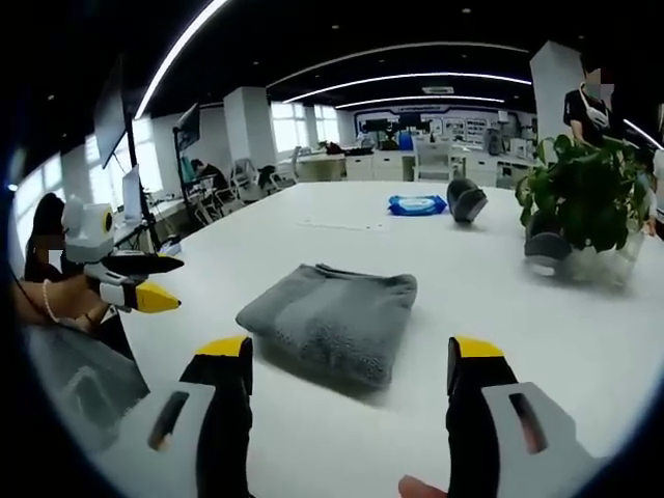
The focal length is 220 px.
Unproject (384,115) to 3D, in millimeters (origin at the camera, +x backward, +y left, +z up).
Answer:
(-5878, -1263, 3915)

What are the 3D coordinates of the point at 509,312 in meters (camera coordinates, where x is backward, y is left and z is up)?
(-0.245, -0.248, -0.105)

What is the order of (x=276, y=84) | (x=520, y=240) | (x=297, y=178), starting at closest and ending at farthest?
(x=520, y=240) → (x=297, y=178) → (x=276, y=84)

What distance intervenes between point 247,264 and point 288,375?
12.68 inches

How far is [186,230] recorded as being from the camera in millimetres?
2238

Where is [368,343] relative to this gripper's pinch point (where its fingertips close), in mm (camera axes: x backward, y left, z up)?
(-73, -14, -46)

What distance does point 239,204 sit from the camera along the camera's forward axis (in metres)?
3.886

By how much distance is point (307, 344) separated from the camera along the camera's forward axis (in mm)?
214

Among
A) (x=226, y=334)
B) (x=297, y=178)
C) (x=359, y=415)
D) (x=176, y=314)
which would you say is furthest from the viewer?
(x=297, y=178)

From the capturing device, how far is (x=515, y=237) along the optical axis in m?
0.431

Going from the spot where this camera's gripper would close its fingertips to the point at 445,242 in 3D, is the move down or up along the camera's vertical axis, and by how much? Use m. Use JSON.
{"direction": "up", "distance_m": 0.056}

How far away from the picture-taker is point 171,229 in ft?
7.471

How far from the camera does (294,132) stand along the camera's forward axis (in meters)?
5.743

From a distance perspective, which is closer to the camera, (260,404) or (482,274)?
(260,404)

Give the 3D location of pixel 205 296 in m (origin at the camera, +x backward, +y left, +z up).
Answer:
(-0.375, 0.281, -0.110)

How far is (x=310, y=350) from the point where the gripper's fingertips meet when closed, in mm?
113

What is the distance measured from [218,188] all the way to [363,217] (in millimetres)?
3056

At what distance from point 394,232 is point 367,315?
12.91 inches

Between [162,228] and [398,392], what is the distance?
323.0 centimetres

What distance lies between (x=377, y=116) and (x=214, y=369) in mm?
7201

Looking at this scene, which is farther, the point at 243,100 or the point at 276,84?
the point at 276,84

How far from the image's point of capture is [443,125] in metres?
5.253

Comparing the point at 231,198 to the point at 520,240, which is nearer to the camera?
the point at 520,240

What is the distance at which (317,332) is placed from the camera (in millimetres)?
221

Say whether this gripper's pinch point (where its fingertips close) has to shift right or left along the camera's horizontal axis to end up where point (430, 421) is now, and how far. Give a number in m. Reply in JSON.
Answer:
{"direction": "right", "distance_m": 0.073}

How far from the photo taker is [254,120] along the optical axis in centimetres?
402.1

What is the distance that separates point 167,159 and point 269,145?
243.1 cm
